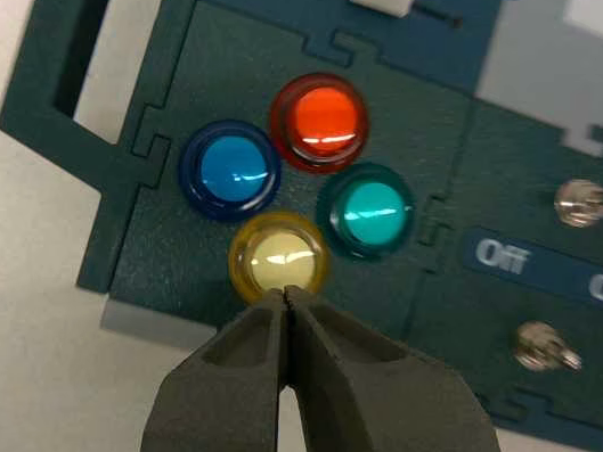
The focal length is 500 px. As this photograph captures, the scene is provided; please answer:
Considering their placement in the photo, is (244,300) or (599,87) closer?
(244,300)

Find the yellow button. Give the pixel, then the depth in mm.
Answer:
[280, 262], 154 mm

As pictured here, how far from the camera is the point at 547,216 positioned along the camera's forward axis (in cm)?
18.5

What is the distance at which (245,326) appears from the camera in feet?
0.349

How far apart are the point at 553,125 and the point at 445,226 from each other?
0.054 m

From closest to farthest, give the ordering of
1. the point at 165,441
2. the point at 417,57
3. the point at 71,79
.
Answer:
the point at 165,441 < the point at 71,79 < the point at 417,57

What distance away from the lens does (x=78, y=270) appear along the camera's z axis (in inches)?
6.10

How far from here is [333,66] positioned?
0.164 metres

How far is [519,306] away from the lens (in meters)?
0.185

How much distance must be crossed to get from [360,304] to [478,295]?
0.141 feet

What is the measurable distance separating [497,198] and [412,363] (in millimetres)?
110

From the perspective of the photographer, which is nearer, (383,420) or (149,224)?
(383,420)

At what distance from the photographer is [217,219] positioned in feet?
0.510

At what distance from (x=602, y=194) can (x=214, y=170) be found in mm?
138

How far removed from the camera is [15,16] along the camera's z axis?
14.7 cm

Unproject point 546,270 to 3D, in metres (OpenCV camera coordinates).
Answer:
(0.087, 0.016, 0.187)

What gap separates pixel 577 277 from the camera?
0.190m

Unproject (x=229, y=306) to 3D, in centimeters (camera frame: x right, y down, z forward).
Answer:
(-2.4, 2.7, 16.1)
